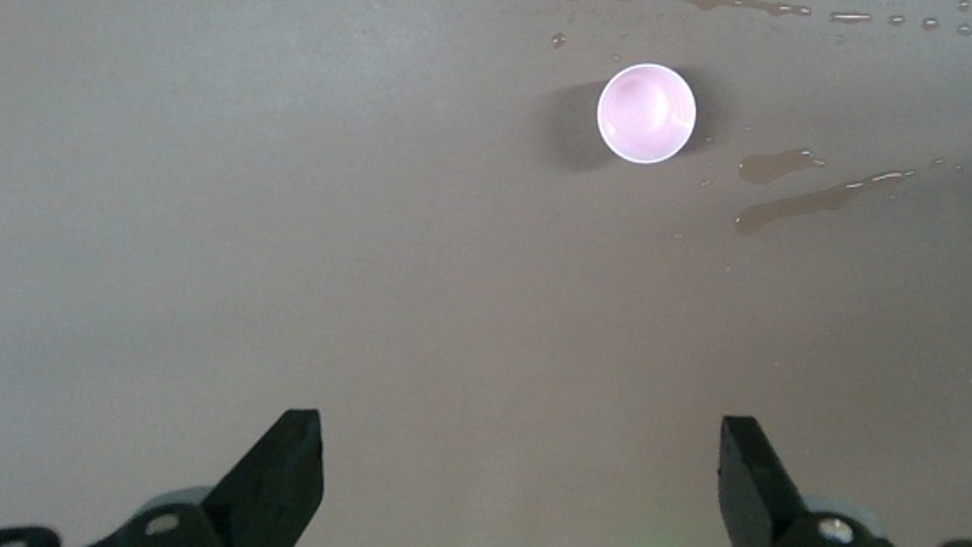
Which side edge, right or left, would the pink cup leave the frame through if it took the longest horizontal path out?
A: left
B: right
A
Within the frame, could more equal-width items be lined up side by side to the right of the pink cup than to its left?
A: no
B: yes
A
